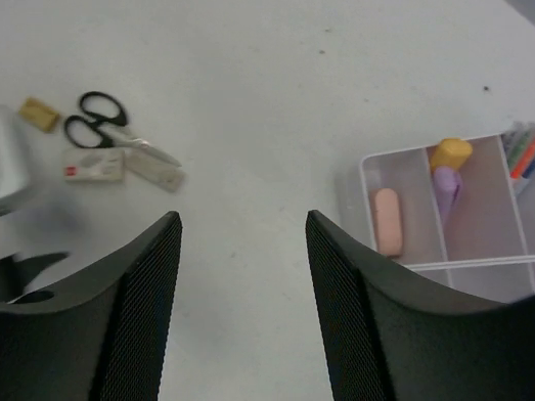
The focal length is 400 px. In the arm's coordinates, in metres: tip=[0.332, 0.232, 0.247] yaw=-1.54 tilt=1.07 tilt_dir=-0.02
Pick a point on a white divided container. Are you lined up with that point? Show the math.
White divided container: at (361, 192)
Going straight down, the gripper lands at: (222, 229)
Error right in the picture ≈ 0.115 m
Error up in the picture ≈ 0.028 m
Picture right, in the arm's axes = (cos(yaw), sin(yaw)) = (cos(-1.54), sin(-1.54)) = (0.031, -1.000)
Picture up, in the arm's axes = (-sin(yaw), cos(yaw)) = (1.000, 0.031)
Move = error right · picture right + error up · picture up = 0.115 · (0.031, -1.000) + 0.028 · (1.000, 0.031) = (0.032, -0.114) m
Goal = tip + move = (0.332, 0.232) + (0.032, -0.114) = (0.364, 0.118) m
Length of the move = √(0.032² + (-0.114)²) = 0.118 m
Lined up (within 0.02 m)? 0.118 ≥ 0.02, so no
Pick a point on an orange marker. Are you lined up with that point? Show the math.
Orange marker: at (451, 153)
Going straight down, the gripper lands at: (222, 229)
Error right in the picture ≈ 0.170 m
Error up in the picture ≈ 0.054 m
Picture right, in the arm's axes = (cos(yaw), sin(yaw)) = (cos(-1.54), sin(-1.54)) = (0.031, -1.000)
Picture up, in the arm's axes = (-sin(yaw), cos(yaw)) = (1.000, 0.031)
Move = error right · picture right + error up · picture up = 0.170 · (0.031, -1.000) + 0.054 · (1.000, 0.031) = (0.059, -0.168) m
Goal = tip + move = (0.332, 0.232) + (0.059, -0.168) = (0.391, 0.064) m
Length of the move = √(0.059² + (-0.168)²) = 0.178 m
Lined up (within 0.02 m)? 0.178 ≥ 0.02, so no
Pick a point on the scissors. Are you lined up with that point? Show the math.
Scissors: at (106, 130)
Going straight down, the gripper lands at: (222, 229)
Error right in the picture ≈ -0.113 m
Error up in the picture ≈ 0.095 m
Picture right, in the arm's axes = (cos(yaw), sin(yaw)) = (cos(-1.54), sin(-1.54)) = (0.031, -1.000)
Picture up, in the arm's axes = (-sin(yaw), cos(yaw)) = (1.000, 0.031)
Move = error right · picture right + error up · picture up = -0.113 · (0.031, -1.000) + 0.095 · (1.000, 0.031) = (0.091, 0.116) m
Goal = tip + move = (0.332, 0.232) + (0.091, 0.116) = (0.423, 0.348) m
Length of the move = √(0.091² + 0.116²) = 0.147 m
Lined up (within 0.02 m)? 0.147 ≥ 0.02, so no
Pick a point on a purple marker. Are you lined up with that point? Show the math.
Purple marker: at (447, 192)
Going straight down, the gripper lands at: (222, 229)
Error right in the picture ≈ 0.168 m
Error up in the picture ≈ 0.025 m
Picture right, in the arm's axes = (cos(yaw), sin(yaw)) = (cos(-1.54), sin(-1.54)) = (0.031, -1.000)
Picture up, in the arm's axes = (-sin(yaw), cos(yaw)) = (1.000, 0.031)
Move = error right · picture right + error up · picture up = 0.168 · (0.031, -1.000) + 0.025 · (1.000, 0.031) = (0.030, -0.167) m
Goal = tip + move = (0.332, 0.232) + (0.030, -0.167) = (0.362, 0.065) m
Length of the move = √(0.030² + (-0.167)²) = 0.170 m
Lined up (within 0.02 m)? 0.170 ≥ 0.02, so no
